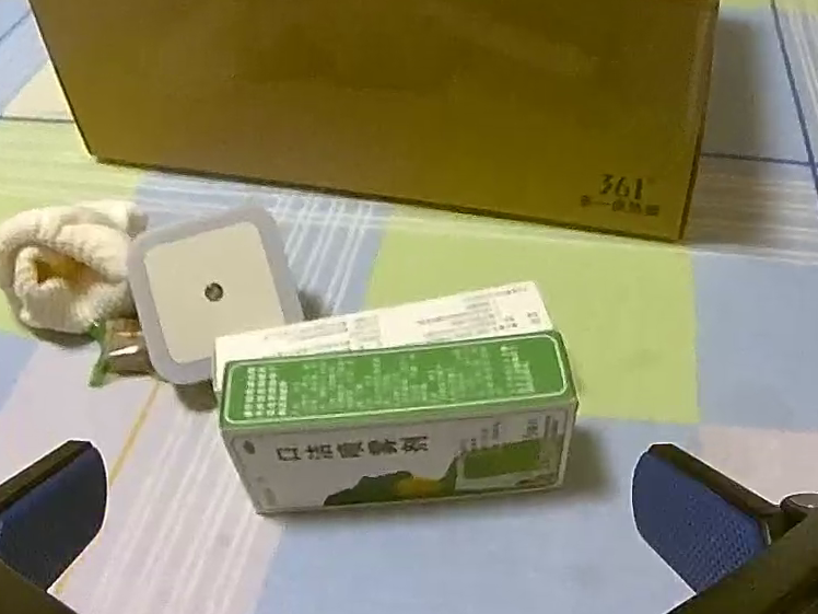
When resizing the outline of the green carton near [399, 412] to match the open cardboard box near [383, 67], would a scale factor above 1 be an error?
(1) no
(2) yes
(1) no
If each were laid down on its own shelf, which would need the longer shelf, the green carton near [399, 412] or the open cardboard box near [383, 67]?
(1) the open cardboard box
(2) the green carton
(1) the open cardboard box
